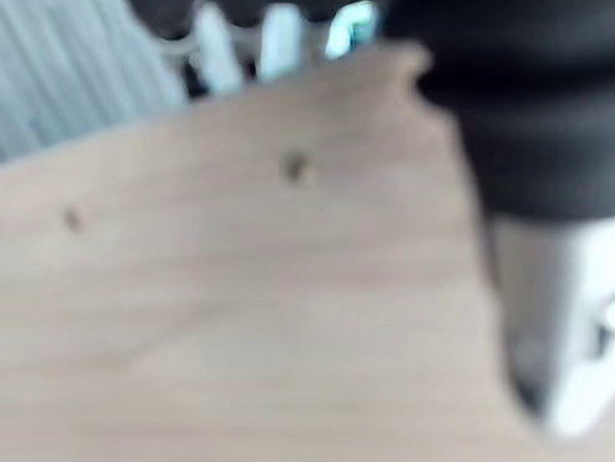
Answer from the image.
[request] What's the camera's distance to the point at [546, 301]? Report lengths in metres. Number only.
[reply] 0.068
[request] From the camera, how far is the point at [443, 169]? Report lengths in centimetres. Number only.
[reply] 9.3
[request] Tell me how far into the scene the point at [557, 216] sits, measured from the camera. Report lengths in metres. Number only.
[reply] 0.058
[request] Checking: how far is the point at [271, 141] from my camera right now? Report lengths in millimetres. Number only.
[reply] 100
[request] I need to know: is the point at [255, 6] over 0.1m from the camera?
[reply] Nope.
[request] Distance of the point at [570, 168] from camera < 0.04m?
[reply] Nope.
